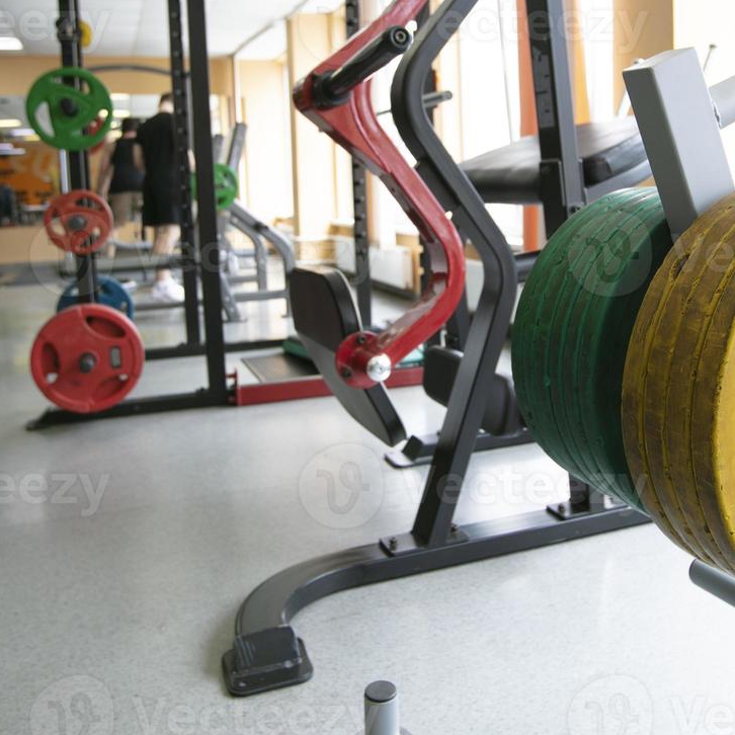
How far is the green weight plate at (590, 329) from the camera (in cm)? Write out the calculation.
Endpoints: (640, 186), (606, 495)
Real span ≈ 34.5 cm
Span in the image = √((640 - 606)² + (495 - 186)²) = 311 px
Focal length ≈ 830 px
Depth = focal length · real span / span in the image = 830 · 34.5 / 311 = 92.1 cm
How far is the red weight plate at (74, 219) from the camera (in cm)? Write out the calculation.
Endpoints: (43, 223), (113, 223)
Real span ≈ 31.5 cm
Span in the image = 113 - 43 = 70 px
Depth = focal length · real span / span in the image = 830 · 31.5 / 70 = 373.5 cm
